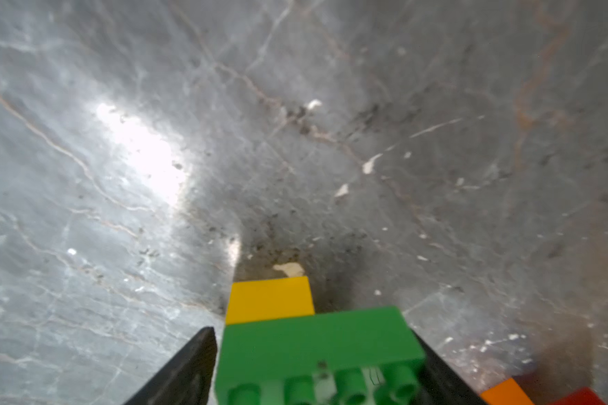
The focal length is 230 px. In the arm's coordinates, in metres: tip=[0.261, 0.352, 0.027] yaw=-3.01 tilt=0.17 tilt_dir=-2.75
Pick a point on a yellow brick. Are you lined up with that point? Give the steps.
Yellow brick: at (271, 300)
Spot straight below the gripper: (307, 307)
Offset right in the image ≈ -0.015 m
Offset up in the image ≈ 0.022 m
Image right, in the arm's axes = (cos(yaw), sin(yaw)) = (cos(-3.01), sin(-3.01)) = (-0.991, -0.131)
Image up, in the arm's axes = (-sin(yaw), cos(yaw)) = (0.131, -0.991)
Move = offset right × image right + offset up × image up = -0.015 × (-0.991, -0.131) + 0.022 × (0.131, -0.991) = (0.018, -0.020) m
Goal = tip + move = (0.261, 0.352) + (0.018, -0.020) = (0.279, 0.332) m
Length of the move = √(0.018² + (-0.020)²) = 0.027 m
Lined up (within 0.02 m)? 0.027 ≥ 0.02, so no
